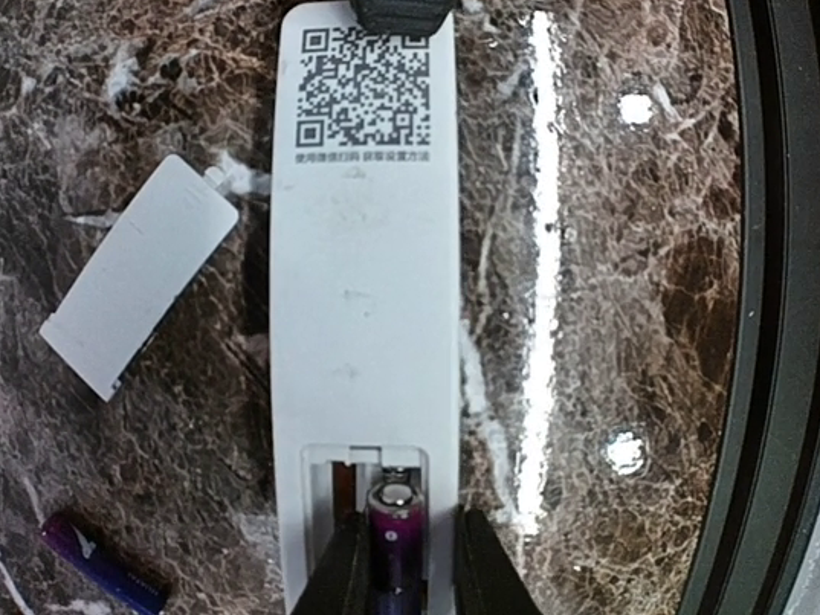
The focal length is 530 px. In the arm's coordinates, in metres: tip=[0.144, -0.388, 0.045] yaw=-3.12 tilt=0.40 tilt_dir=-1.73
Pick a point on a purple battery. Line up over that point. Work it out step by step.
Purple battery: at (396, 504)
Going straight down, the gripper lands at: (404, 467)
Gap right in the picture ~ -0.004 m
Gap up in the picture ~ 0.009 m (measured in the arm's xy plane; from this camera angle, the point appears below the landing spot)
Picture right, in the arm's axes = (cos(yaw), sin(yaw)) = (cos(-3.12), sin(-3.12)) = (-1.000, -0.022)
Picture up, in the arm's axes = (-sin(yaw), cos(yaw)) = (0.022, -1.000)
Move = gap right * picture right + gap up * picture up = -0.004 * (-1.000, -0.022) + 0.009 * (0.022, -1.000) = (0.004, -0.009) m
Target = tip + move = (0.144, -0.388) + (0.004, -0.009) = (0.148, -0.397) m
Length of the move = sqrt(0.004**2 + (-0.009)**2) = 0.010 m
Lined up to begin with (within 0.02 m)? 0.010 < 0.02, so yes
